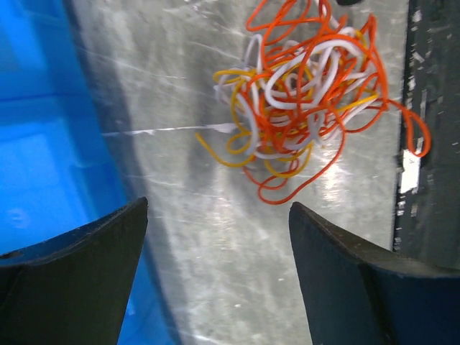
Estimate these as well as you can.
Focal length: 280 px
Input: The gripper must shift which way to line up with the three-compartment blue bin seen at (47, 170), left or right?
(A) right (B) left
Output: (B)
Input: how far forward must the claw go to be level with the three-compartment blue bin seen at (47, 170)
(A) 0.032 metres (B) 0.017 metres (C) 0.009 metres (D) 0.060 metres
Output: (D)
